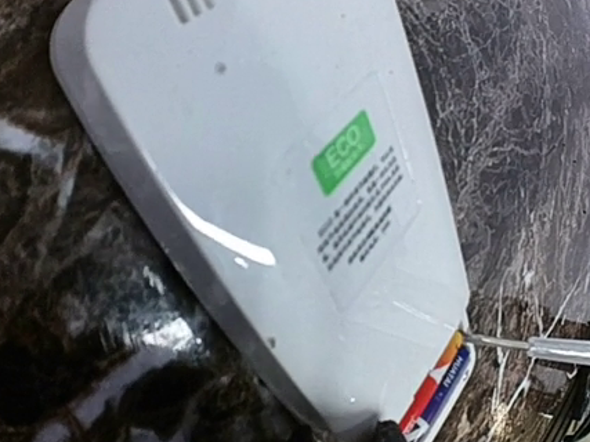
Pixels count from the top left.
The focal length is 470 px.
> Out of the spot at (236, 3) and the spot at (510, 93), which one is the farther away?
the spot at (510, 93)
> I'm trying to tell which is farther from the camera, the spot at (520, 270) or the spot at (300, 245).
the spot at (520, 270)
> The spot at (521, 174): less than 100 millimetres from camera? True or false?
false
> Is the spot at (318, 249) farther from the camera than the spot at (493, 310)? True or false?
false
